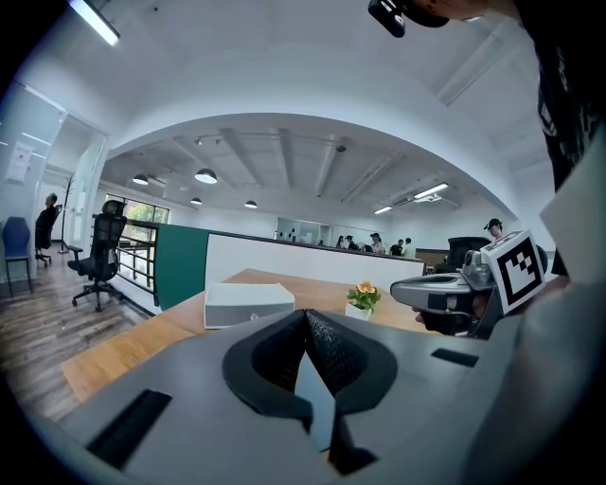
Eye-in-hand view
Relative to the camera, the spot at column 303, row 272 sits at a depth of 101.1 cm.
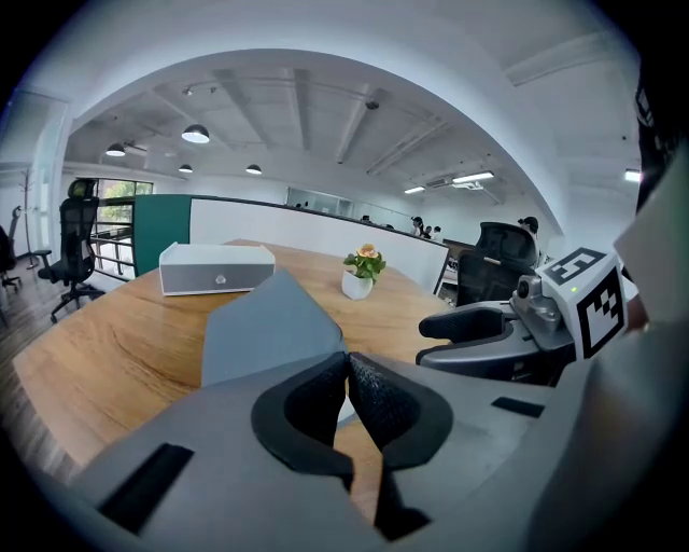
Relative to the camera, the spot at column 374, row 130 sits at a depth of 313.7 cm.
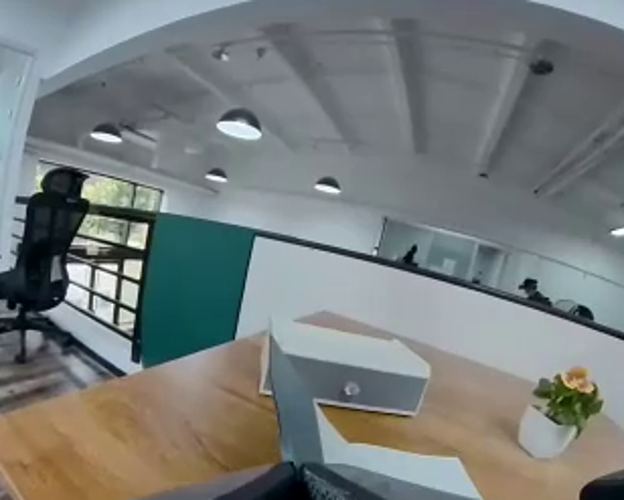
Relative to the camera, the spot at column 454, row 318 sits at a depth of 94.9 cm.
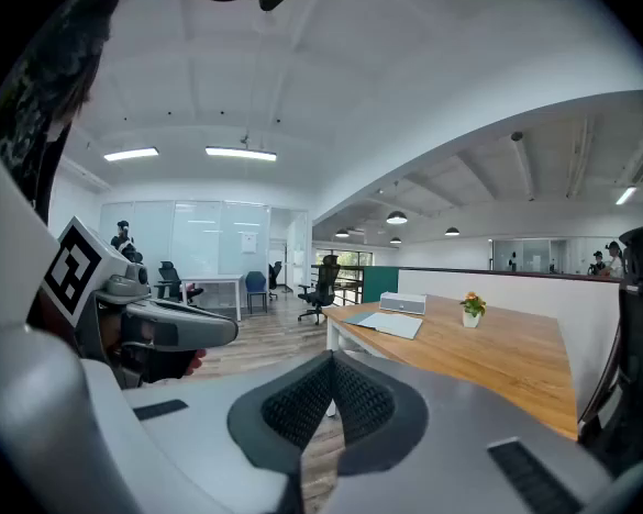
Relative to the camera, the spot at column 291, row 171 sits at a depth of 401.0 cm.
